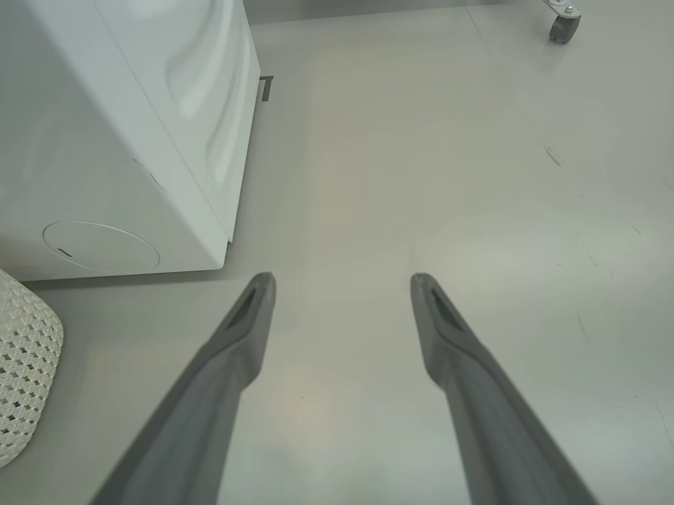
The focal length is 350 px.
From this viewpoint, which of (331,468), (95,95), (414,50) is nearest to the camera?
(95,95)

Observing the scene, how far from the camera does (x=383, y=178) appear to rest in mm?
553

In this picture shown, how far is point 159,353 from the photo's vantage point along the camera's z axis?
1.321 feet

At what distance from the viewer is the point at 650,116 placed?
594 mm

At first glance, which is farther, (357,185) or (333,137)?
(333,137)

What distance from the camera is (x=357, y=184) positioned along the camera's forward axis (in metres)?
0.55

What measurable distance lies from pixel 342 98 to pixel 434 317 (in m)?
0.68

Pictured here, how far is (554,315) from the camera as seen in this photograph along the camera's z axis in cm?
39.6

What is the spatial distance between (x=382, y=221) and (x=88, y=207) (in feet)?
1.14

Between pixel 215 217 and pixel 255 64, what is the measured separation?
0.44 m

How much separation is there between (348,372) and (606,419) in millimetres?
260

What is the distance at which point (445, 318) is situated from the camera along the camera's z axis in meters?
0.10

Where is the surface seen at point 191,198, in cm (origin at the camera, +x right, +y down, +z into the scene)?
(-15.1, -5.6, 35.6)

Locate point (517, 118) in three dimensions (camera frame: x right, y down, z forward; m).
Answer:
(0.309, -0.231, 0.615)

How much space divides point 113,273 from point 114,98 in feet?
0.83

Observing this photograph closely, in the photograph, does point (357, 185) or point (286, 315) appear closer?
point (286, 315)

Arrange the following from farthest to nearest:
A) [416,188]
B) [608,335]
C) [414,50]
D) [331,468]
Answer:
[414,50]
[416,188]
[608,335]
[331,468]

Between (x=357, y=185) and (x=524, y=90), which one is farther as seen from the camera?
(x=524, y=90)

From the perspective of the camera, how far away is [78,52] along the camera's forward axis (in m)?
0.21

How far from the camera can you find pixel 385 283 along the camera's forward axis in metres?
0.44

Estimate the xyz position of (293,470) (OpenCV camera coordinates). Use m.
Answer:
(-0.044, 0.215, 0.320)

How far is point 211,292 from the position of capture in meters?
0.45

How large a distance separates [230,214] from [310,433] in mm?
296
